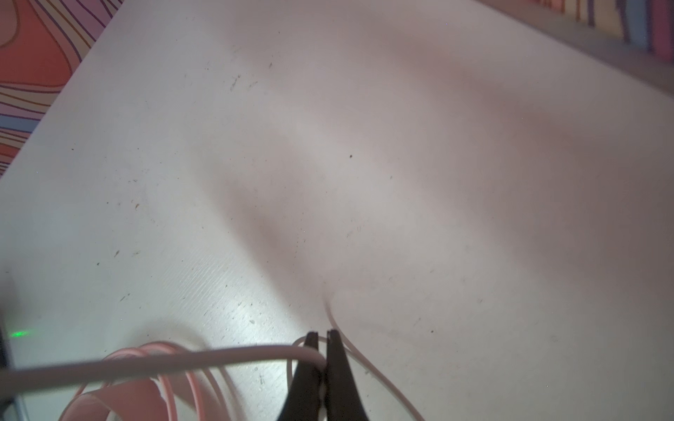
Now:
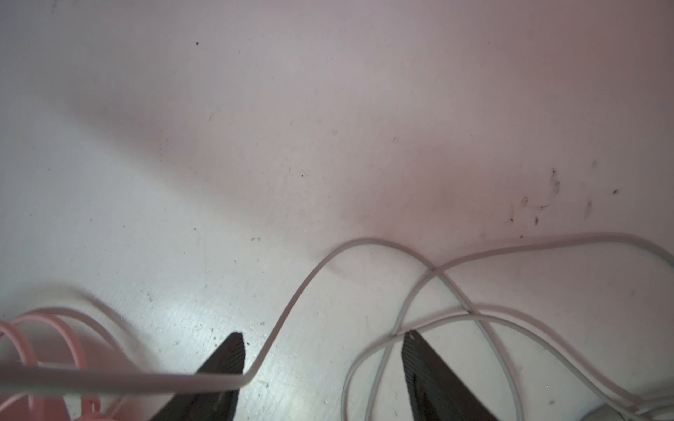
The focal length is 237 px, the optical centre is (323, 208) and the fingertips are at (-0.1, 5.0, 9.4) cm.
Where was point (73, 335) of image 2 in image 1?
[195, 382]
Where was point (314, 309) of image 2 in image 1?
out of view
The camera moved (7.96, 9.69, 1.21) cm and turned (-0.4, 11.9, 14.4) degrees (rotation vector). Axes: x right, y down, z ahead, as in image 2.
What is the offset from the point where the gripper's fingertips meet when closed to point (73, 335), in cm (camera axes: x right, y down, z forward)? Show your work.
In image 1: (195, 382)
Lens distortion: small
Without the rotation = (195, 382) rotated by (0.4, -11.9, -14.4) degrees = (181, 437)
Parallax in x = 181 - 73 = 108 px
Pixels from centre = 181 - 323 = -142 px
Depth = (focal length * move right - pixels from centre * move ahead) / parallax = (237 * 7.96 - (-142) * 1.21) / 108 = (1886.52 - (-171.82)) / 108 = 2058.34 / 108 = 19.1 cm
Right of the camera ≈ -20.2 cm
Down from the camera ≈ 9.7 cm
Offset = (right, down, depth) - fingertips = (-20.2, 9.7, 19.1) - (-0.1, 5.0, 9.4) = (-20.1, 4.7, 9.7) cm
Is that point where the fingertips would close? no
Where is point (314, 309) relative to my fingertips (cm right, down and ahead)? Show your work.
In image 1: out of view, so can't triangulate
Depth by eye ≈ 18.5 cm
Right of the camera ≈ -0.7 cm
Down from the camera ≈ 7.4 cm
Offset = (right, down, depth) - fingertips = (-0.7, 7.4, 18.5) - (-0.1, 5.0, 9.4) = (-0.6, 2.4, 9.1) cm
Is that point where the fingertips would close? no
